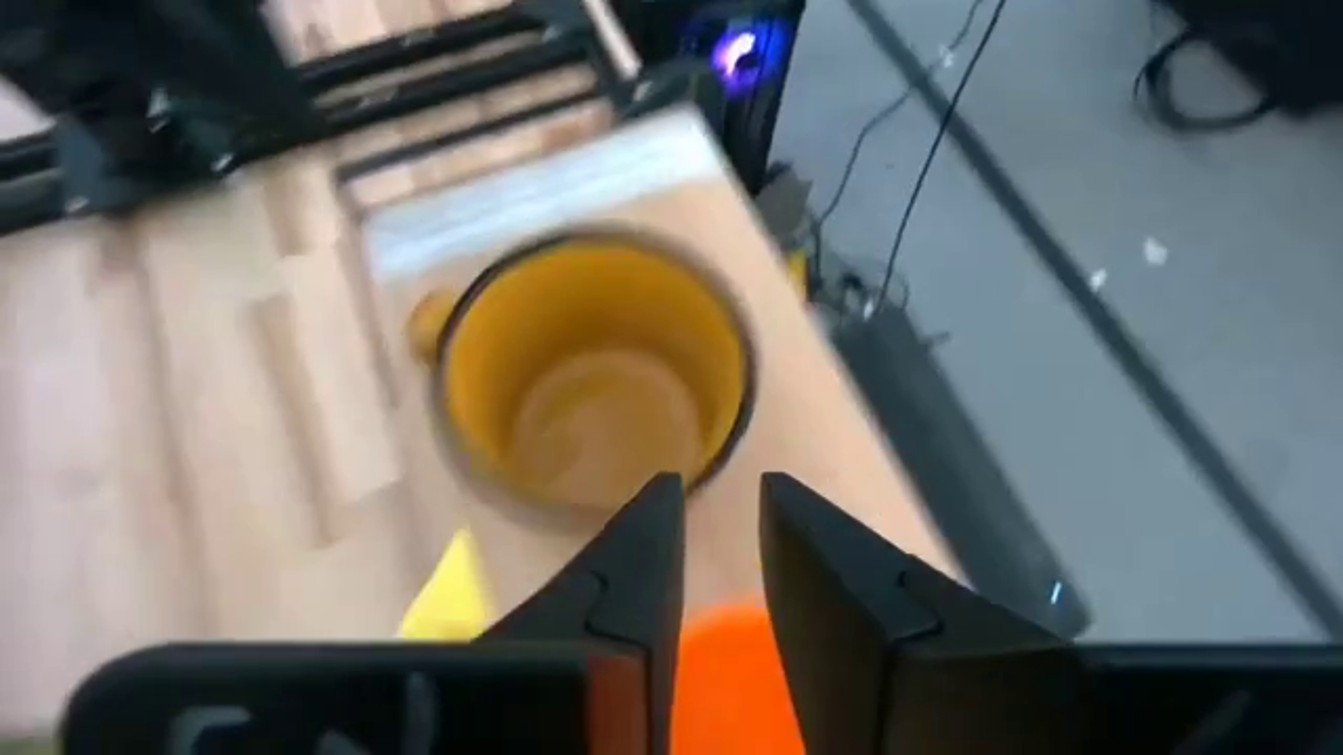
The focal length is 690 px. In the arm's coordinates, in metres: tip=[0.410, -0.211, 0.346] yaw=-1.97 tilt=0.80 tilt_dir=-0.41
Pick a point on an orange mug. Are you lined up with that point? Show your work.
Orange mug: at (722, 676)
Spot straight below the gripper: (678, 654)
Gap right in the image ≈ 0.009 m
Gap up in the image ≈ -0.021 m
Image right, in the arm's axes = (cos(yaw), sin(yaw)) = (cos(-1.97), sin(-1.97)) = (-0.389, -0.921)
Image up, in the arm's axes = (-sin(yaw), cos(yaw)) = (0.921, -0.389)
Move = gap right × image right + gap up × image up = 0.009 × (-0.389, -0.921) + (-0.021) × (0.921, -0.389) = (-0.023, 0.000) m
Target = tip + move = (0.410, -0.211) + (-0.023, 0.000) = (0.387, -0.211) m
Distance to move = √((-0.023)² + 0.000²) = 0.023 m
Lined up (within 0.02 m)? 0.023 ≥ 0.02, so no
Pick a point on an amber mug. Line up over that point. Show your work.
Amber mug: at (599, 399)
Spot straight below the gripper: (678, 654)
Gap right in the image ≈ -0.038 m
Gap up in the image ≈ 0.084 m
Image right, in the arm's axes = (cos(yaw), sin(yaw)) = (cos(-1.97), sin(-1.97)) = (-0.389, -0.921)
Image up, in the arm's axes = (-sin(yaw), cos(yaw)) = (0.921, -0.389)
Move = gap right × image right + gap up × image up = -0.038 × (-0.389, -0.921) + 0.084 × (0.921, -0.389) = (0.092, 0.002) m
Target = tip + move = (0.410, -0.211) + (0.092, 0.002) = (0.502, -0.209) m
Distance to move = √(0.092² + 0.002²) = 0.092 m
Lined up before moving (within 0.02 m)? 0.092 ≥ 0.02, so no
